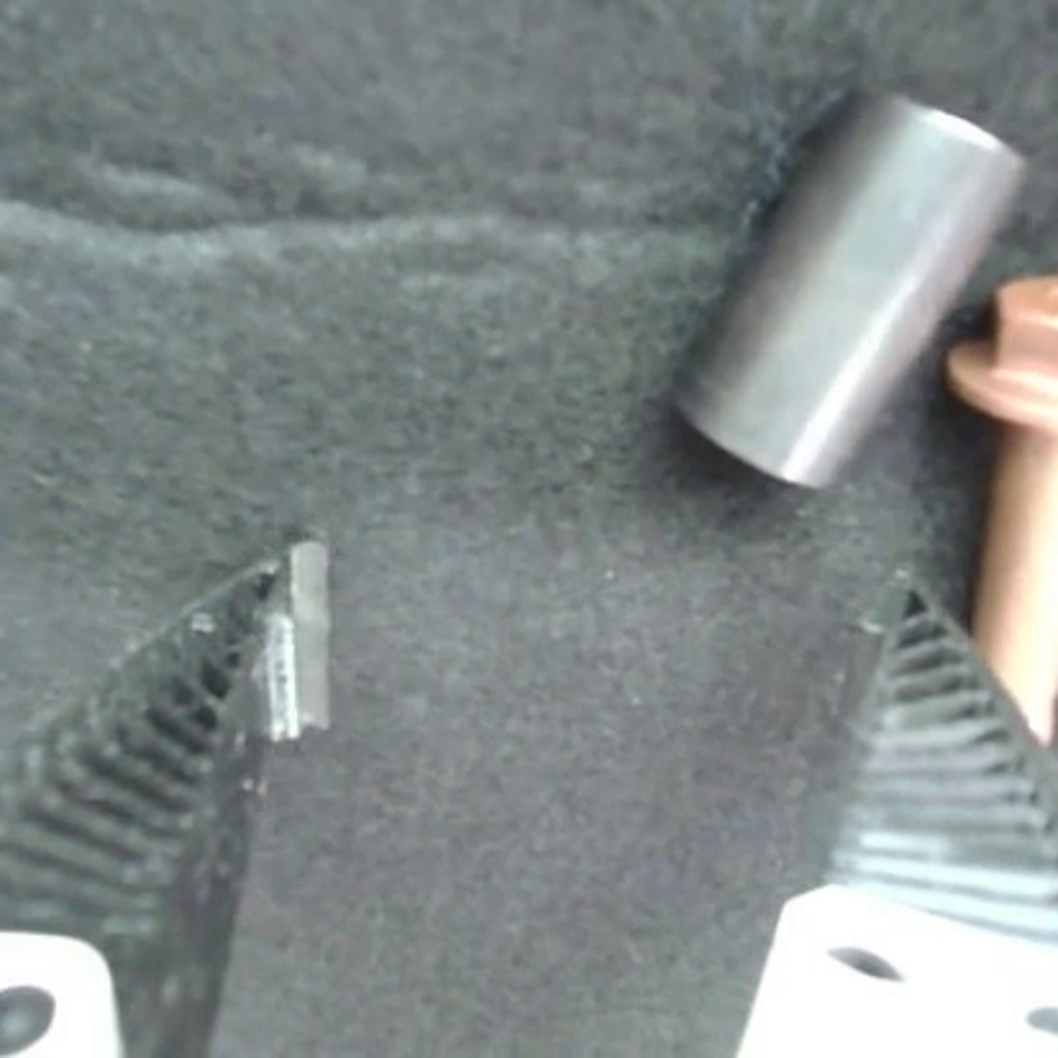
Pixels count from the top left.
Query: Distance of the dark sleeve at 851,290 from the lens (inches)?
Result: Approximately 4.5 in.
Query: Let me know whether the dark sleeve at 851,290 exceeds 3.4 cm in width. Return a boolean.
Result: false
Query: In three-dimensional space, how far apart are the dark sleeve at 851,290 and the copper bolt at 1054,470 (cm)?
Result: About 3.4 cm.
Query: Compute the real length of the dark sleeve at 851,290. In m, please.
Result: My estimate is 0.038 m.
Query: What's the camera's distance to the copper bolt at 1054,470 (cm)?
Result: Around 12.6 cm.
